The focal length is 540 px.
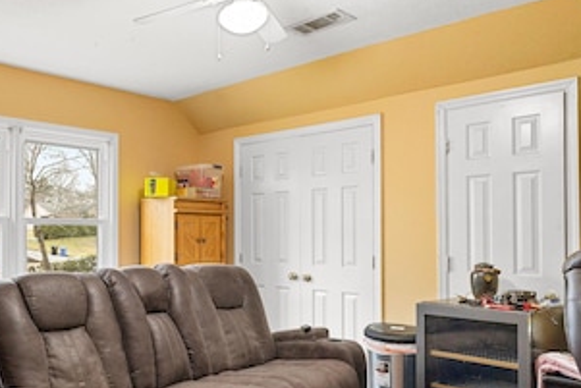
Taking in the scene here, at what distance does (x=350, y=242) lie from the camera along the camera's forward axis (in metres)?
4.75

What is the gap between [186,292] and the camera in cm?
319

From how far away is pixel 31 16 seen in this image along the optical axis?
10.5 ft

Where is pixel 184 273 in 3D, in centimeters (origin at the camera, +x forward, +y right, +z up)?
(327, -67, -49)

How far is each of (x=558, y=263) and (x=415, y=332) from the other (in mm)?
967

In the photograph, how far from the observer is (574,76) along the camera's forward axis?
3944 millimetres

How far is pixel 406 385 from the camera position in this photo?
12.6ft

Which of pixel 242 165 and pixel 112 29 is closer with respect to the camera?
pixel 112 29

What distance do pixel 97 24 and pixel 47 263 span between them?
205cm

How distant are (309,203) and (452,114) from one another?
1.33m

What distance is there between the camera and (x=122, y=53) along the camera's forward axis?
13.0ft

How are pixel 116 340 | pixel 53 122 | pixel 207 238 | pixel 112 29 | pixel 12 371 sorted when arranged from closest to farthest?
pixel 12 371
pixel 116 340
pixel 112 29
pixel 53 122
pixel 207 238

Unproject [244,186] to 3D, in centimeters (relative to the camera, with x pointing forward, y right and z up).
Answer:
(545, -50, 7)

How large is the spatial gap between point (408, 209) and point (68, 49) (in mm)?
2822

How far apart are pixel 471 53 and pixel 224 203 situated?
2.51 meters

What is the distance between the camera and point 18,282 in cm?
241

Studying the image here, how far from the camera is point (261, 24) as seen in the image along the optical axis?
258 cm

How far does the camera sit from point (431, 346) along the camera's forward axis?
3.51 meters

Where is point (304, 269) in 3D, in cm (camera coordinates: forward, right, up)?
(499, 8, -69)

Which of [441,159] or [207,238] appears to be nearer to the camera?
[441,159]

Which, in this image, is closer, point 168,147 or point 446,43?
point 446,43

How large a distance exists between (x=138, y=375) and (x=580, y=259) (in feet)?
6.49

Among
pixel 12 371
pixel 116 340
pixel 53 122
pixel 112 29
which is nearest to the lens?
pixel 12 371
